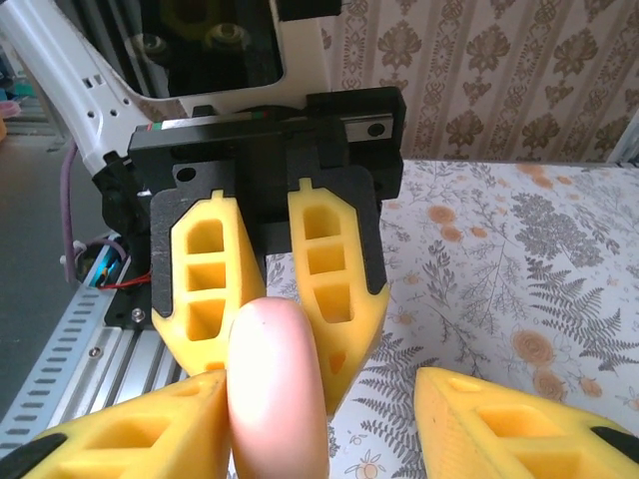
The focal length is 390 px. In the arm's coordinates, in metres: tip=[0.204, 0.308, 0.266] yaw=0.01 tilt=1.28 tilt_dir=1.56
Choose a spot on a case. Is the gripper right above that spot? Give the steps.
Case: at (278, 394)
Going straight down, the gripper lands at: (327, 387)
Offset right in the picture: about -0.010 m
Offset up in the picture: about -0.009 m
Picture right, in the arm's axes = (cos(yaw), sin(yaw)) = (cos(0.01), sin(0.01)) = (1.000, 0.010)
Picture up, in the arm's axes = (-sin(yaw), cos(yaw)) = (-0.010, 1.000)
Move = offset right * picture right + offset up * picture up = -0.010 * (1.000, 0.010) + (-0.009) * (-0.010, 1.000) = (-0.010, -0.009) m
Target = tip + move = (0.204, 0.308) + (-0.010, -0.009) = (0.194, 0.299) m
Distance to move = sqrt((-0.010)^2 + (-0.009)^2) = 0.013 m
Lined up (within 0.02 m)? 0.013 < 0.02, so yes
